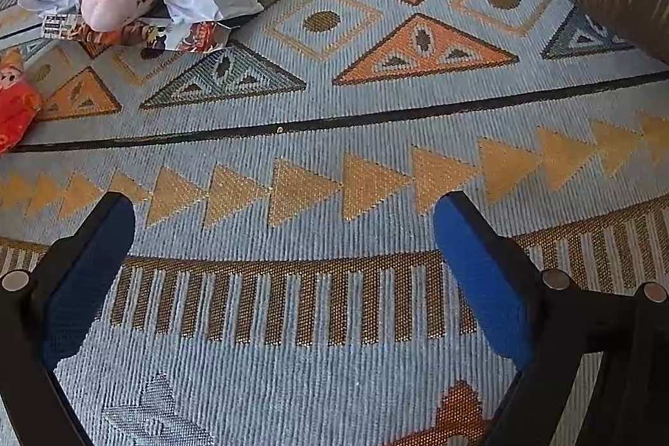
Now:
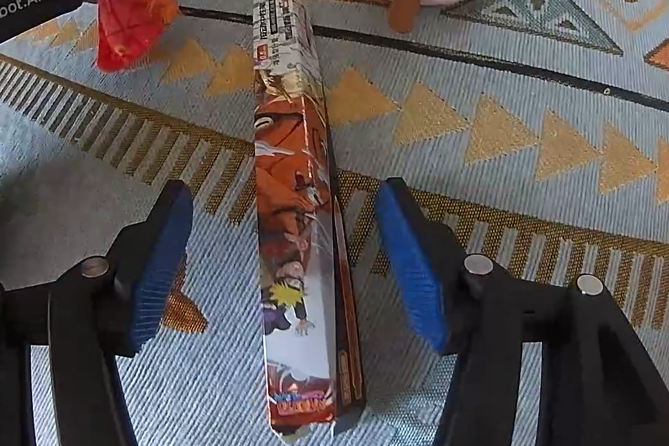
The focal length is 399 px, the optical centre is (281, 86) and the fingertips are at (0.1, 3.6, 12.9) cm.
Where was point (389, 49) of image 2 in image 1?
[101, 149]
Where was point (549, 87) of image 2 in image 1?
[221, 145]
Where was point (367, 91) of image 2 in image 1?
[83, 187]
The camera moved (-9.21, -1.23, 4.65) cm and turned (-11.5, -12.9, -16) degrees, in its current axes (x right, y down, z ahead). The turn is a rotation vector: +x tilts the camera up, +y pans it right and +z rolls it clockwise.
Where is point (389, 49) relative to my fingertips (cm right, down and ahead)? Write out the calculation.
In image 1: (101, 149)
Lens distortion: too large to triangulate
Depth ≈ 15.8 cm
Right of the camera = (x - centre x) × depth / focal length = (389 - 281) × 15.8 / 399 = 4.3 cm
Down from the camera = (y - centre y) × depth / focal length = (49 - 86) × 15.8 / 399 = -1.5 cm
Offset = (right, down, depth) - fingertips = (4.3, -1.5, 15.8) - (0.1, 3.6, 12.9) = (4.2, -5.1, 2.9) cm
Between the fingers? no
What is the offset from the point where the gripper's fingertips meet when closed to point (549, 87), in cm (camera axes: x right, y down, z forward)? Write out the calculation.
In image 1: (221, 145)
Lens distortion: too large to triangulate
Depth ≈ 12.8 cm
Right of the camera ≈ 10.3 cm
Down from the camera ≈ 0.1 cm
Offset = (right, down, depth) - fingertips = (10.3, 0.1, 12.8) - (0.1, 3.6, 12.9) = (10.2, -3.5, -0.1) cm
Between the fingers? no
